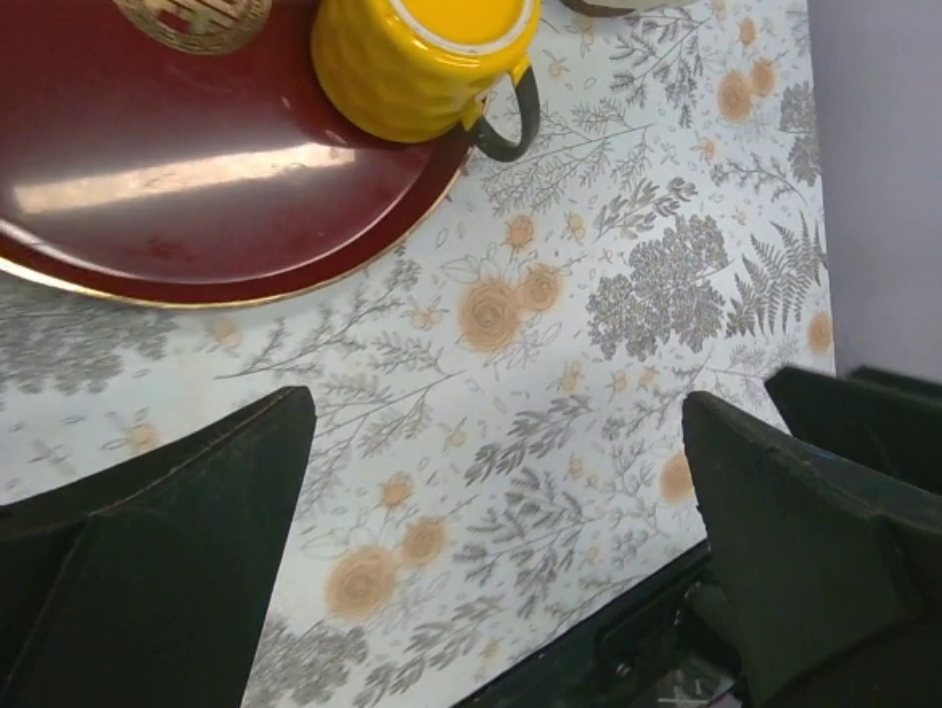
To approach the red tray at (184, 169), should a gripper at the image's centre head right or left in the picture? left
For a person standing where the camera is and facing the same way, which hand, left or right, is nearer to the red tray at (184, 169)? left
